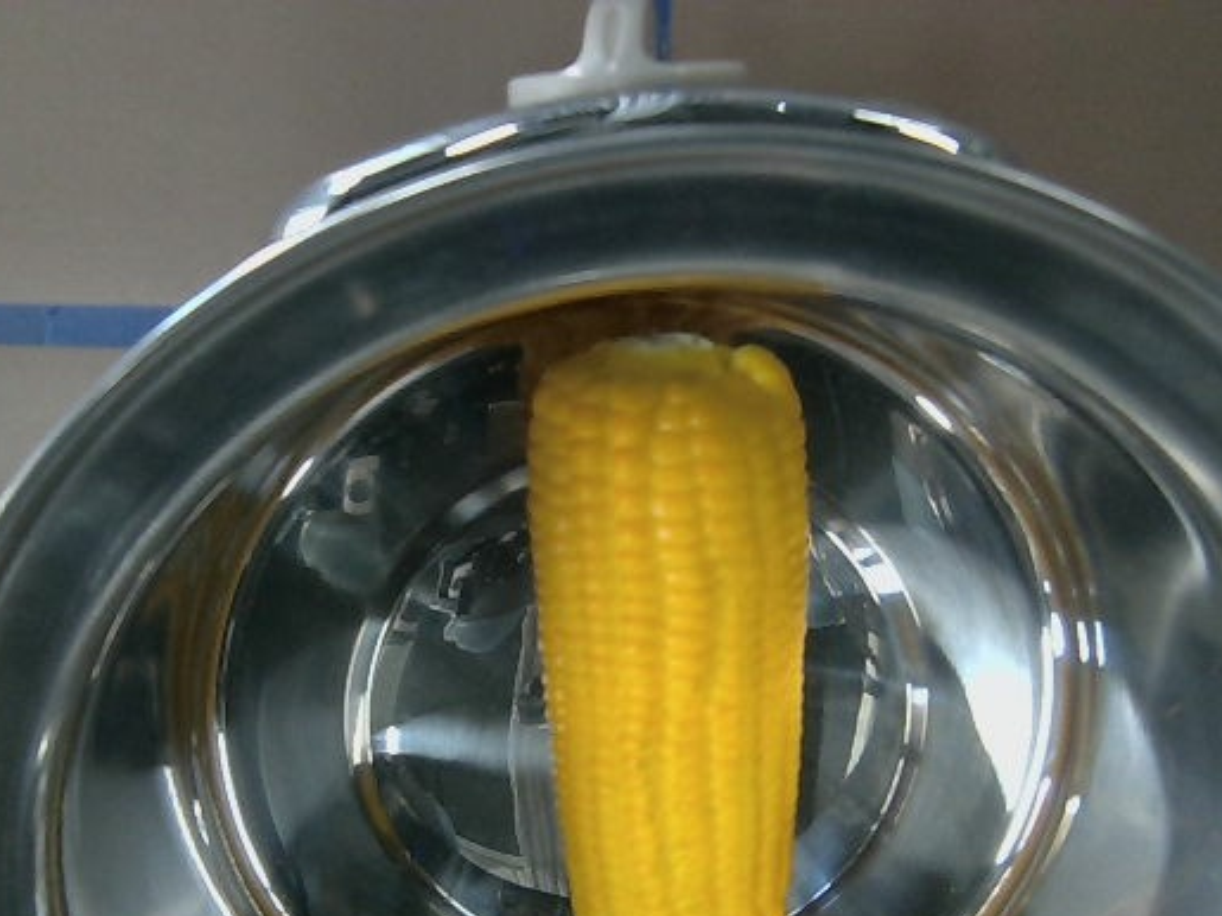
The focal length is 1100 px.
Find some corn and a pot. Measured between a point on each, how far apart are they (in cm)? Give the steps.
Corn: at (667, 463), depth ~ 18.0 cm
Pot: at (224, 710), depth ~ 23.8 cm
Offset across the image ~ 10.2 cm
Depth offset = 23.8 - 18.0 = 5.8 cm
Total distance = sqrt(offset across the image**2 + depth offset**2) = sqrt(10.2**2 + 5.8**2) = 11.7 cm
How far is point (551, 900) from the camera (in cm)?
26.5
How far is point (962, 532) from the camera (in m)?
0.23
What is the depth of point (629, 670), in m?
0.19
